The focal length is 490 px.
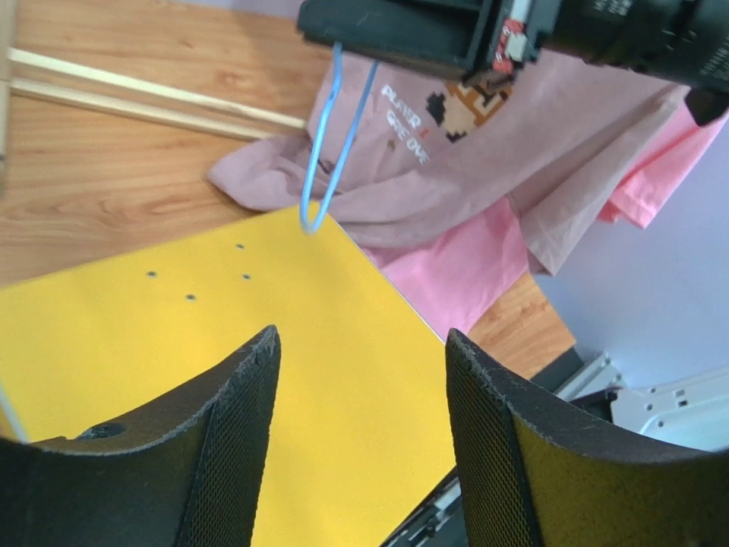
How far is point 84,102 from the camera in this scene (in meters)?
0.52

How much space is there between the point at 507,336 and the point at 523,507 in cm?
65.8

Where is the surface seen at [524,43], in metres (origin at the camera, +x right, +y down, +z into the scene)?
(0.064, -0.092, 0.196)

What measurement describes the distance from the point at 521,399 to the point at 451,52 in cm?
16.8

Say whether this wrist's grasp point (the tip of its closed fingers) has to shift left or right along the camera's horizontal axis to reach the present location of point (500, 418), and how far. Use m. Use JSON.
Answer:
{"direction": "right", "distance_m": 0.025}

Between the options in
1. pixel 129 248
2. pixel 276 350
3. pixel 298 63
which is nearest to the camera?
pixel 276 350

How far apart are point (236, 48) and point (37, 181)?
381mm

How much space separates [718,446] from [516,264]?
32.2 cm

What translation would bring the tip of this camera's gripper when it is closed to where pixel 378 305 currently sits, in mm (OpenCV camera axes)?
(14, 9, 312)

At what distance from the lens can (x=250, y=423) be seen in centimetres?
10.8

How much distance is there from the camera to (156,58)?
2.054 ft

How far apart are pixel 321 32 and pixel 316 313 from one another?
0.825ft

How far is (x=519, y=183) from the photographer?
553 mm

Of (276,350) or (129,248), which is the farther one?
(129,248)

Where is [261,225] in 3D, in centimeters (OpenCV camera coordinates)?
(-9.7, -4.5, 46.5)

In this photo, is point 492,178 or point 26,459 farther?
point 492,178

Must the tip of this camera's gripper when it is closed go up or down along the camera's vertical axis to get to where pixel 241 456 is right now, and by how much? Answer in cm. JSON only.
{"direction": "down", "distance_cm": 1.7}

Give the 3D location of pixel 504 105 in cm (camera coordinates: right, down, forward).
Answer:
(15.4, -18.5, 54.3)

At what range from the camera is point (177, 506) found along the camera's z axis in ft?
0.22

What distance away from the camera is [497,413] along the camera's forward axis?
0.09 meters

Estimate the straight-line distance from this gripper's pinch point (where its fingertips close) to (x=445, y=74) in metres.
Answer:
0.13

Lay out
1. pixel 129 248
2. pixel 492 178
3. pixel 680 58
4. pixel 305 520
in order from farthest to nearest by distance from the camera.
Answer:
1. pixel 492 178
2. pixel 129 248
3. pixel 305 520
4. pixel 680 58

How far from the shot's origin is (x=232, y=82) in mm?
679

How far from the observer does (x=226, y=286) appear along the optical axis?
403 millimetres

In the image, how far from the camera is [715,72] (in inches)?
8.29

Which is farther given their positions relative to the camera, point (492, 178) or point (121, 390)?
point (492, 178)

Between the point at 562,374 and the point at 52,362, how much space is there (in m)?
0.67
